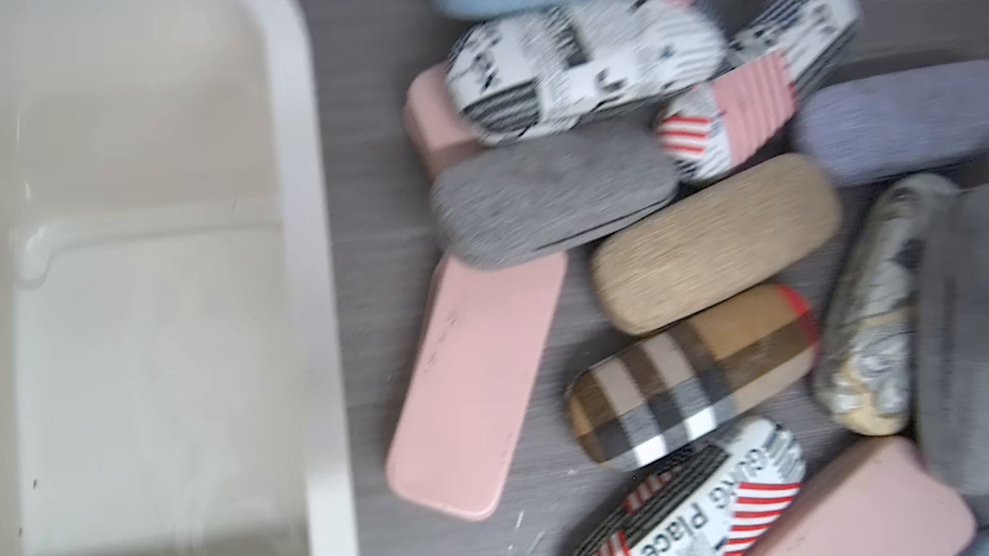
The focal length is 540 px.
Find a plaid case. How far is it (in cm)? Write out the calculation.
Pixel: (699, 372)
Edges: (577, 439), (812, 313)
Size in the image = √((812 - 577)² + (439 - 313)²) = 267 px
True size ≈ 15.6 cm
Distance from the camera = focal length · true size / size in the image = 540 · 15.6 / 267 = 31.6 cm
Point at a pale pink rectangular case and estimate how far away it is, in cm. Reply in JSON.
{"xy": [875, 526], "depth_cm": 31.6}
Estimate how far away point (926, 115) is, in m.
0.328
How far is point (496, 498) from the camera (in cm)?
29.8
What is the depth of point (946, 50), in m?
0.380
